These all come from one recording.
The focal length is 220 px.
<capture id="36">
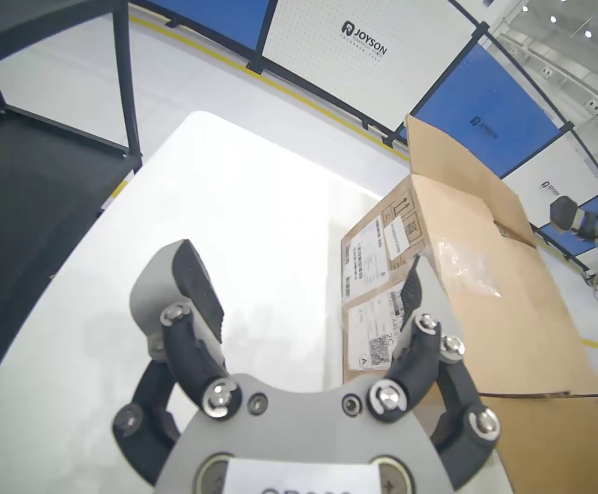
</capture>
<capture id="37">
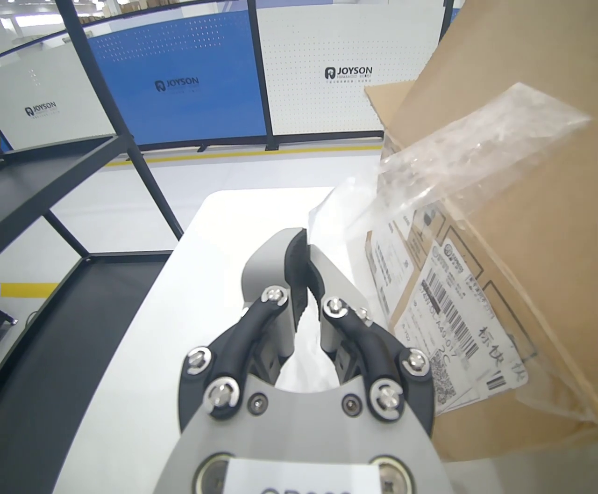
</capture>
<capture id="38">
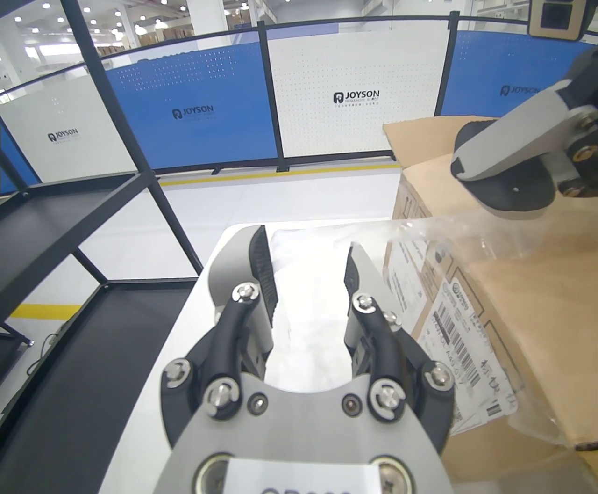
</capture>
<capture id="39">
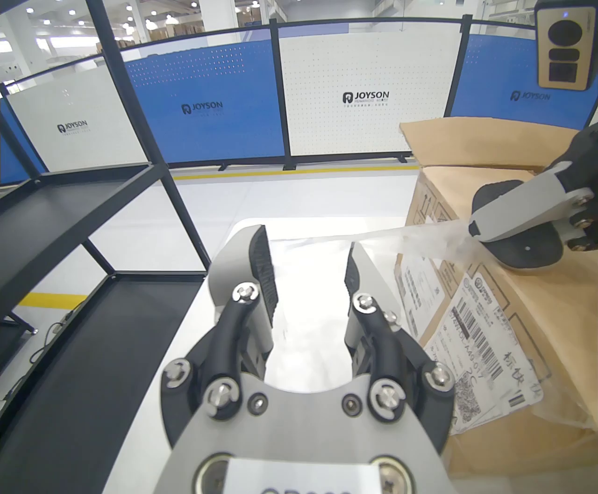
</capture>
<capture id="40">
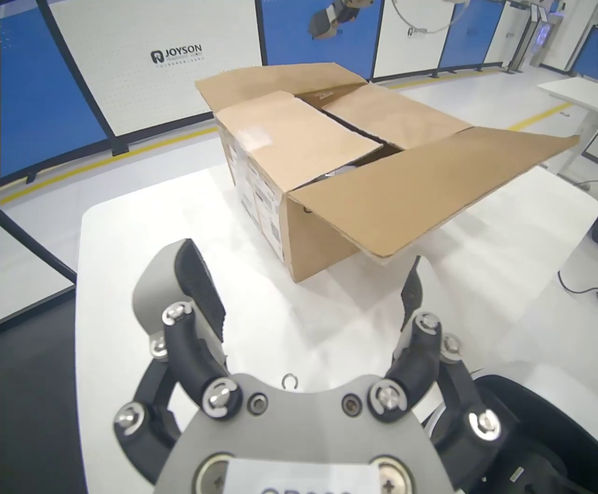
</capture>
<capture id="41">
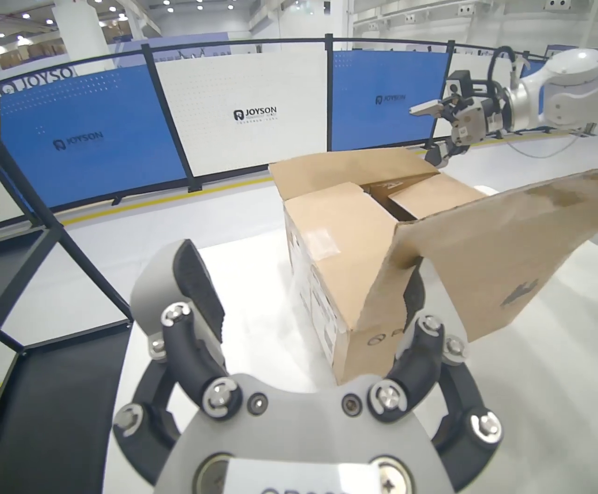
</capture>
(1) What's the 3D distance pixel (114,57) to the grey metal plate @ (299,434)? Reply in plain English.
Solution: Taking depth into account, pixel (114,57) and the grey metal plate @ (299,434) are 270.0 cm apart.
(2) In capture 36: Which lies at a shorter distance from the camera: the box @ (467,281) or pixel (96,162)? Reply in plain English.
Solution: Of the box @ (467,281) and pixel (96,162), the one in front from the camera's view is the box @ (467,281).
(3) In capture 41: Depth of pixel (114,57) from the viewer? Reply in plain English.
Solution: Pixel (114,57) sits 162.5 cm from the camera.
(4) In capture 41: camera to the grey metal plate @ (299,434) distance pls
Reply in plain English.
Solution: In camera coordinates, the grey metal plate @ (299,434) has a depth of 5.1 cm.
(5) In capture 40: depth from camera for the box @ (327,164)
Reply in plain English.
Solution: The depth of the box @ (327,164) is 22.3 cm.
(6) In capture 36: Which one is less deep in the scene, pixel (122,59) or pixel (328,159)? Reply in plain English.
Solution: Of pixel (328,159) and pixel (122,59), the one nearer the lens is pixel (122,59).
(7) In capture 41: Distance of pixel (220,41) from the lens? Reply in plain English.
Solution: Pixel (220,41) is at a depth of 182.3 cm.
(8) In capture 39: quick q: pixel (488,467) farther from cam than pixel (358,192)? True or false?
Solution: false
